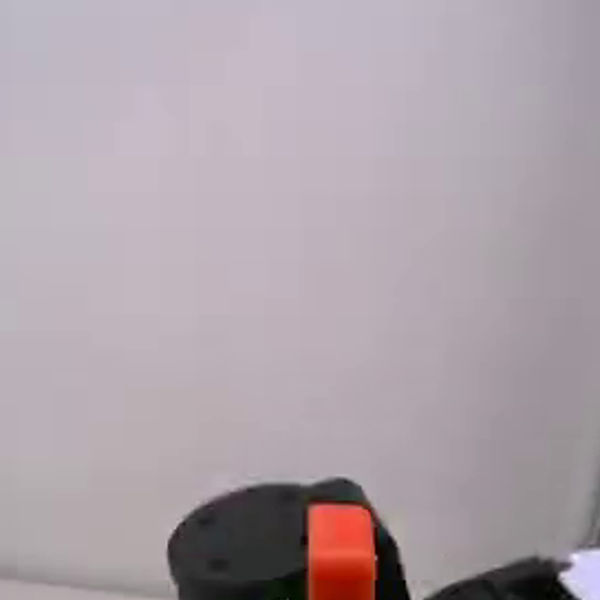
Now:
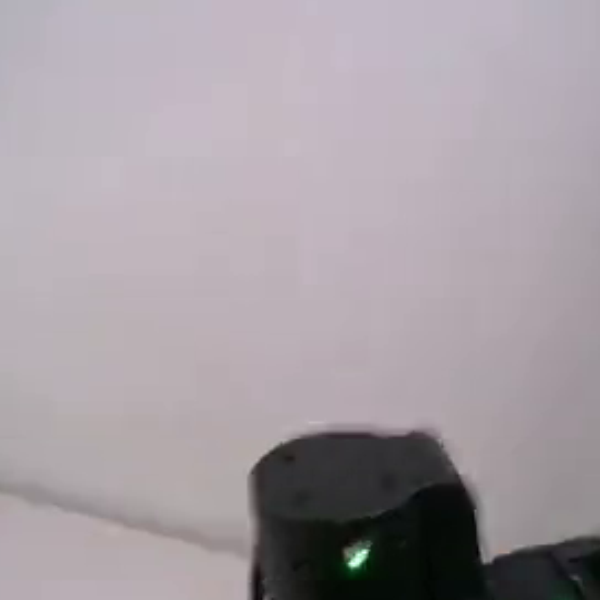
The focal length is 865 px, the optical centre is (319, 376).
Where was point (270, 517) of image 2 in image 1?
[190, 586]
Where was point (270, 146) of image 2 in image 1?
[190, 195]
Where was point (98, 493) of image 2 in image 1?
[61, 561]
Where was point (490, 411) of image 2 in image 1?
[443, 431]
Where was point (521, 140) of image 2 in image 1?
[437, 161]
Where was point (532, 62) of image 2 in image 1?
[438, 85]
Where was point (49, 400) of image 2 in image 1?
[0, 474]
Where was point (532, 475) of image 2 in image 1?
[493, 489]
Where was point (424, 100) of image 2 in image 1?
[337, 133]
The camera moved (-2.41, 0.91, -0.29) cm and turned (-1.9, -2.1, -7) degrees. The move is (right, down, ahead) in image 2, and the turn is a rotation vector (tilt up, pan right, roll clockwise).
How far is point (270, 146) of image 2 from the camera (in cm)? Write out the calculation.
In image 1: (190, 195)
Lens distortion: small
With the camera's turn undone = (190, 195) rotated by (1.9, 2.1, 7) degrees = (246, 153)
Parallax in x = 246 − 270 = -24 px
Pixels from centre = 246 − 319 = -73 px
Depth = (focal length × move right − pixels from centre × move ahead) / parallax = (865 × (-2.41) − (-73) × (-0.29)) / (-24) = (-2084.65 − 21.17) / (-24) = -2105.82 / (-24) = 87.7 cm
